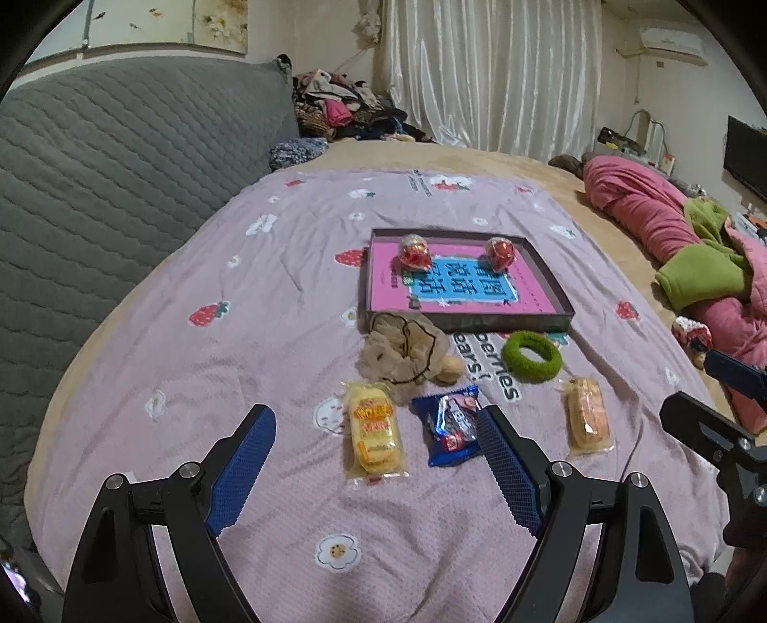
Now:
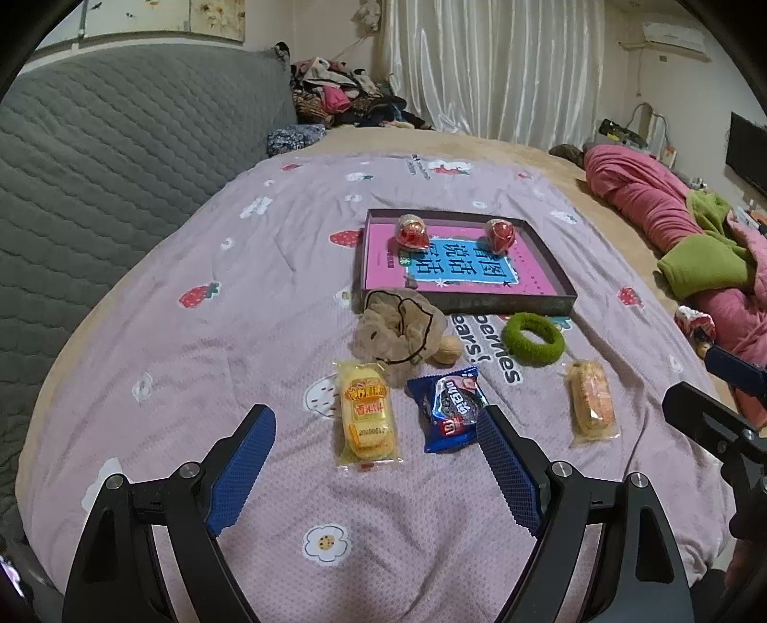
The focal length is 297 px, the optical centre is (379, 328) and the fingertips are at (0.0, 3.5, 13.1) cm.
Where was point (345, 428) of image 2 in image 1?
[354, 444]
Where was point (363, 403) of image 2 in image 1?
[370, 421]
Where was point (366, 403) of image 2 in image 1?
[373, 421]
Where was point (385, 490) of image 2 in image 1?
[392, 502]
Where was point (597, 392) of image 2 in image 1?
[592, 407]
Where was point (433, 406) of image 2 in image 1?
[436, 423]
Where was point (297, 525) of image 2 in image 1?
[310, 536]
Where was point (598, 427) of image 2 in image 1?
[592, 440]
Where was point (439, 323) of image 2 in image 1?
[442, 344]
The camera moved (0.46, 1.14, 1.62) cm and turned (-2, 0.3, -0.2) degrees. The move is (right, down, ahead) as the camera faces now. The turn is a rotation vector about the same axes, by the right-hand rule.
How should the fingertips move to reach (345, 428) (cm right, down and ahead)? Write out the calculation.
In image 1: (354, 444)
Lens distortion: small
Corrected for the turn = (354, 444) rotated by (2, -0.3, 0.2) degrees = (352, 432)
Parallax in x = 352 − 345 = 7 px, too small to triangulate
Estimated depth ≈ 23.3 cm
Right of the camera ≈ -2.7 cm
Down from the camera ≈ 8.2 cm
From the fingertips = (right, down, depth) − fingertips = (-2.7, 8.2, 23.3) − (0.0, 3.5, 13.1) = (-2.7, 4.7, 10.2) cm
Would closing now pinch that exact spot? no
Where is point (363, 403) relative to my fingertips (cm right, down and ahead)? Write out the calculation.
In image 1: (370, 421)
Lens distortion: small
Corrected for the turn = (370, 421) rotated by (2, -0.3, 0.2) degrees = (368, 410)
Parallax in y = 410 − 403 = 7 px, too small to triangulate
Estimated depth ≈ 24.6 cm
Right of the camera ≈ -1.3 cm
Down from the camera ≈ 6.4 cm
From the fingertips = (right, down, depth) − fingertips = (-1.3, 6.4, 24.6) − (0.0, 3.5, 13.1) = (-1.3, 2.9, 11.5) cm
Would closing now pinch that exact spot? no
